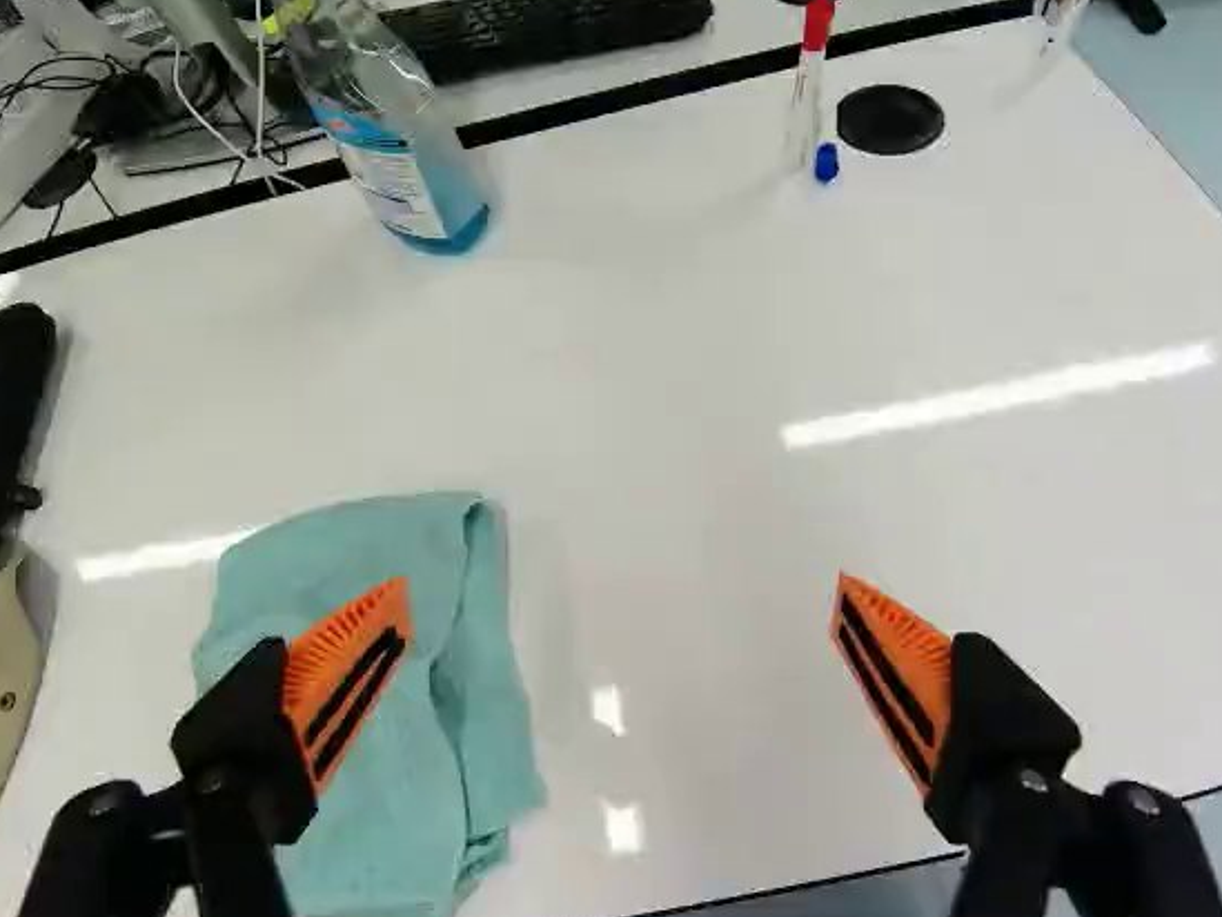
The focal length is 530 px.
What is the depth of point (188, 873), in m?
0.104
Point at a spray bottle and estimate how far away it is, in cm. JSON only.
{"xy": [457, 210], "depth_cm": 41.9}
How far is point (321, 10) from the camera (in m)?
0.310
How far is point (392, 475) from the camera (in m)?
0.372
